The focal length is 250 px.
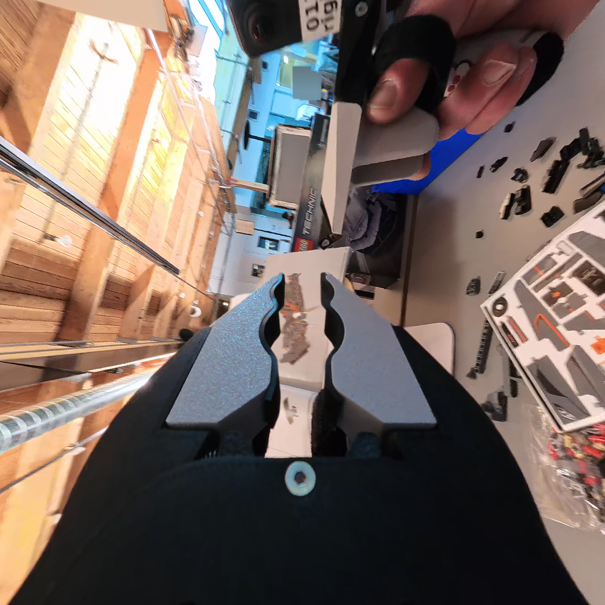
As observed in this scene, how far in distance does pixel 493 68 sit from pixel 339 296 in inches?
5.77

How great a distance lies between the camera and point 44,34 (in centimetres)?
219.4

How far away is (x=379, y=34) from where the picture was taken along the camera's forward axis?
132 mm

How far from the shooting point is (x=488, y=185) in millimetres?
371

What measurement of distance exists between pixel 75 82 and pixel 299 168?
3455mm

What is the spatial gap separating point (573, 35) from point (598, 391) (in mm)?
388

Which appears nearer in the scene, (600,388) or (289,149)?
(600,388)

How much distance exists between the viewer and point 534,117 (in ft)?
1.040

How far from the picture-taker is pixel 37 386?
2804 millimetres

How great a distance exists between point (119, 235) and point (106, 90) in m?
1.720

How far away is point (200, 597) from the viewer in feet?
0.120

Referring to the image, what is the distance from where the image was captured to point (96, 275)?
3.178 metres

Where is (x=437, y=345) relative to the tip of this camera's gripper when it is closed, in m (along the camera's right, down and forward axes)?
(0.219, 0.086, 0.261)

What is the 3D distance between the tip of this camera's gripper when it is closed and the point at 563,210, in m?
0.303

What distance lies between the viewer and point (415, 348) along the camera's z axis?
0.277ft

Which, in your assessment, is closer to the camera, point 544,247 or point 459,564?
point 459,564

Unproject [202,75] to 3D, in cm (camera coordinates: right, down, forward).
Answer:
(-142.4, -322.1, 360.2)

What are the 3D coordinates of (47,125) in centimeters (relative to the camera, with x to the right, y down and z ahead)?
(-218.8, -151.5, 217.7)

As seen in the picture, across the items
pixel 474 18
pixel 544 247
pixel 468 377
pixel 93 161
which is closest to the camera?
pixel 474 18

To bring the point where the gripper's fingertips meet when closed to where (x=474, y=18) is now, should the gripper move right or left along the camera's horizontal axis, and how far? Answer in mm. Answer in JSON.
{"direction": "right", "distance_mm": 84}

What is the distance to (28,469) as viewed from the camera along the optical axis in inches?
109.76

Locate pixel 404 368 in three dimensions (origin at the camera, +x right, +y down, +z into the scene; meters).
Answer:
(0.031, 0.020, 0.078)

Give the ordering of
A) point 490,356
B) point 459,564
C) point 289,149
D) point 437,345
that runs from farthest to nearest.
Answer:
1. point 289,149
2. point 437,345
3. point 490,356
4. point 459,564

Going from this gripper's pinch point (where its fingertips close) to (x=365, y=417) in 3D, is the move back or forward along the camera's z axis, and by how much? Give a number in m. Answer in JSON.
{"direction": "back", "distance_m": 0.087}

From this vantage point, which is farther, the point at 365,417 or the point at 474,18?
the point at 474,18

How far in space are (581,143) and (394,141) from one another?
0.877ft

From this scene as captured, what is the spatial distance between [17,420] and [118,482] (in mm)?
2829
